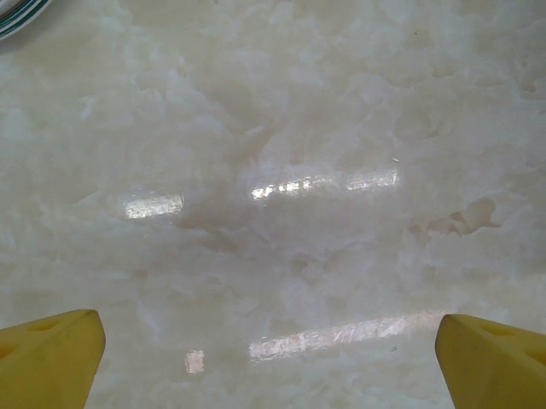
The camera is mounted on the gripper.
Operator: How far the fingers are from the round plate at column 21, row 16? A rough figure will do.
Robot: Approximately 0.23 m
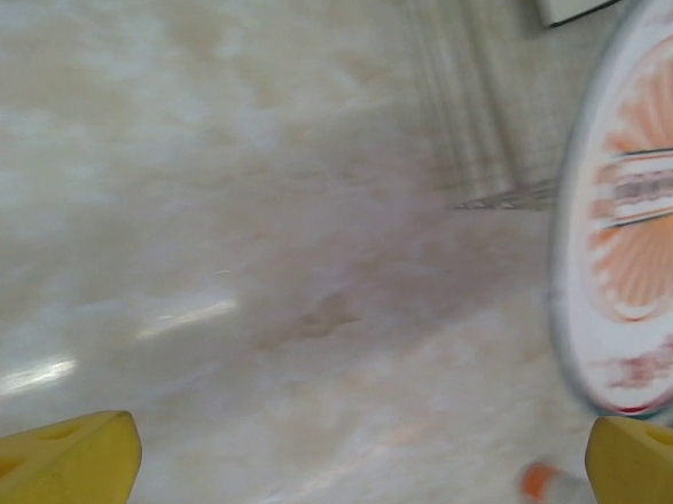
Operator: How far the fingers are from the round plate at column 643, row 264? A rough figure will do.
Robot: Approximately 0.15 m
